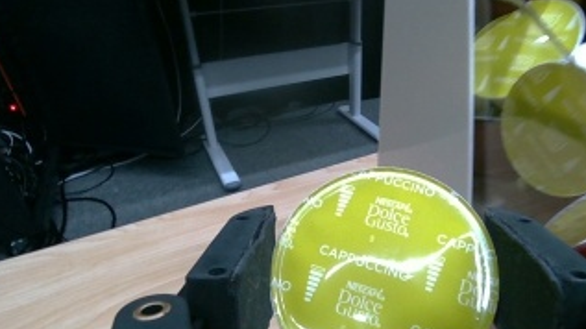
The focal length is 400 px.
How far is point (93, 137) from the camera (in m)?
1.541
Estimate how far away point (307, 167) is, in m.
1.678
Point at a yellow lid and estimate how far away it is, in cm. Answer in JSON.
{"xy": [385, 281], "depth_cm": 8.4}
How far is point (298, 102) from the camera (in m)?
2.136
